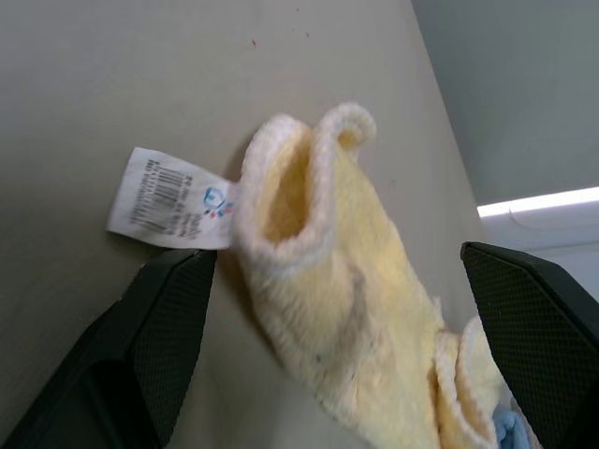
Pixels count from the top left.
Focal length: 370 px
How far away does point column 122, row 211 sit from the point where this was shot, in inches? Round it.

3 inches

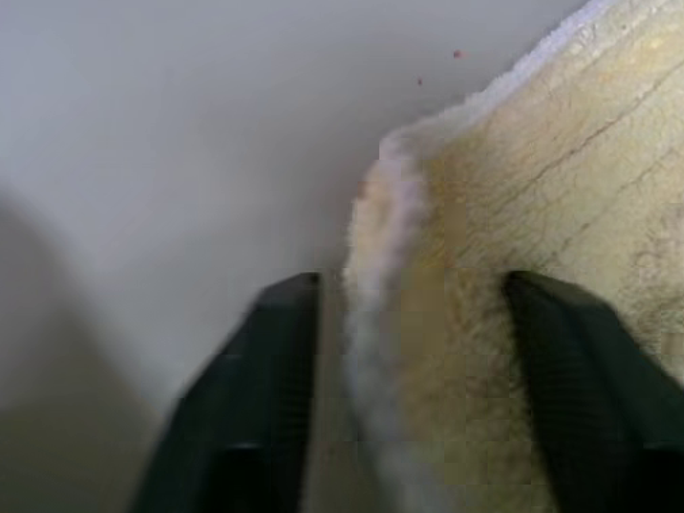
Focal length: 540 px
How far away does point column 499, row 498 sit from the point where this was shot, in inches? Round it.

3 inches

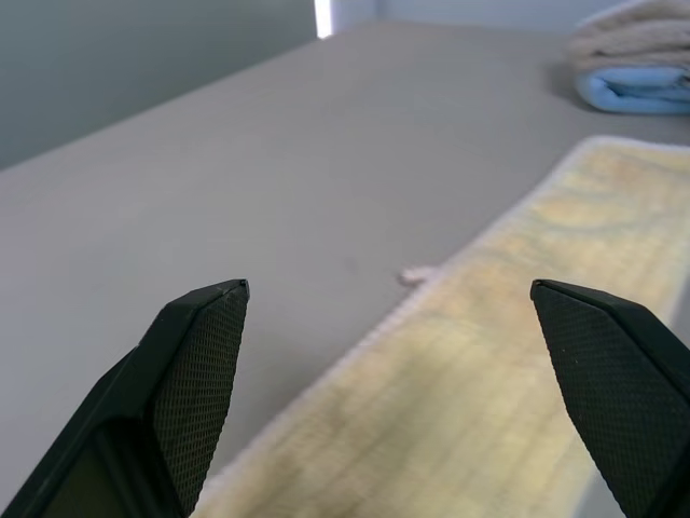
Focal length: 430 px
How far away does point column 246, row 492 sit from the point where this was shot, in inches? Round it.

7 inches

